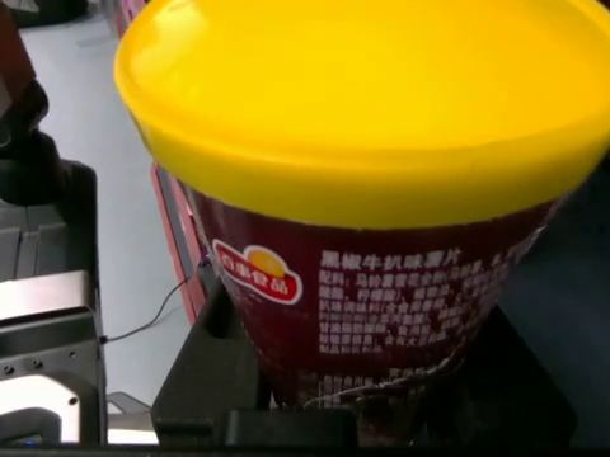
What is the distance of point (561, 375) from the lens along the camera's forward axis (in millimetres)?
258

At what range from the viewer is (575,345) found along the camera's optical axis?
0.897 feet

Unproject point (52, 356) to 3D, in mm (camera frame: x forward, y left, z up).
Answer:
(401, 246, -125)

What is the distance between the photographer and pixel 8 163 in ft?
1.42

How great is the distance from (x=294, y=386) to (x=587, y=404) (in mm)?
255

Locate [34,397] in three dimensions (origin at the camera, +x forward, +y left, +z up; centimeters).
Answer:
(36.6, 24.1, -15.2)

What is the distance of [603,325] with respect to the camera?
0.941 feet

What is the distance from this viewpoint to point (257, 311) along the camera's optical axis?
0.06m

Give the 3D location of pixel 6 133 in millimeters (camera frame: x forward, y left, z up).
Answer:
(404, 294, 94)

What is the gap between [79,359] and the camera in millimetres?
403

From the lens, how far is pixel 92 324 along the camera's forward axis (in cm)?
41.7

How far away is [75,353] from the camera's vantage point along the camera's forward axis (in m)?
0.41

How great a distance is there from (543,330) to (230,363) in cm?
26.9

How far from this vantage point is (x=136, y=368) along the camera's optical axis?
3.443 feet

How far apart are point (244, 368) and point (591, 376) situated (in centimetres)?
27.2
